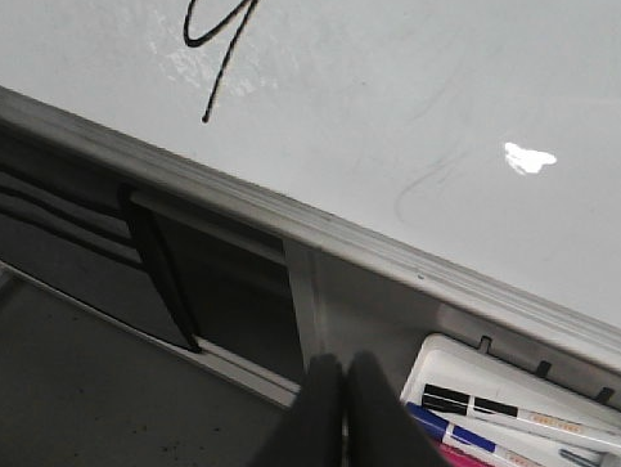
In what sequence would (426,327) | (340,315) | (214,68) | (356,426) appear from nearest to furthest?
(356,426) < (214,68) < (426,327) < (340,315)

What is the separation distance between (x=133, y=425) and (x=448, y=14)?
40.62 inches

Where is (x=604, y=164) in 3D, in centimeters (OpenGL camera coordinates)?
(12.8, 3.0, -26.8)

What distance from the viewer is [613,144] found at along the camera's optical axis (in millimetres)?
265

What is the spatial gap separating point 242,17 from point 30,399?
3.476 feet

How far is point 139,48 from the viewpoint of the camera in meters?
0.358

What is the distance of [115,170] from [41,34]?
0.091 meters

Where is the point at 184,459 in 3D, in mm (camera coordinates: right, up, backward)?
(-214, -386, -1100)

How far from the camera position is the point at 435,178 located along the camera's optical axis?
0.301 meters

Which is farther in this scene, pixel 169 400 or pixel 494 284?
pixel 169 400

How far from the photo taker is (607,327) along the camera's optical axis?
0.916 ft

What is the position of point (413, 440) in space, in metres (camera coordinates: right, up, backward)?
(0.014, -0.027, -0.083)

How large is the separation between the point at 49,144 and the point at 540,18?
0.957ft

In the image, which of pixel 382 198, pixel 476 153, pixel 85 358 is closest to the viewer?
pixel 476 153

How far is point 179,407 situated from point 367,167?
0.945 m

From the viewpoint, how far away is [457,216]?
11.79 inches

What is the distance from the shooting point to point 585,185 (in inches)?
10.74

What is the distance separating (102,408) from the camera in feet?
3.815

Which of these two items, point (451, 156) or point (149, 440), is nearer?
point (451, 156)

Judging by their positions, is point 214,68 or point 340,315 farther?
point 340,315

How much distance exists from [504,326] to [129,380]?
1014 mm

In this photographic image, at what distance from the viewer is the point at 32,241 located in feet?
2.230

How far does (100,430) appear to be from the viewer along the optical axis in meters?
1.141
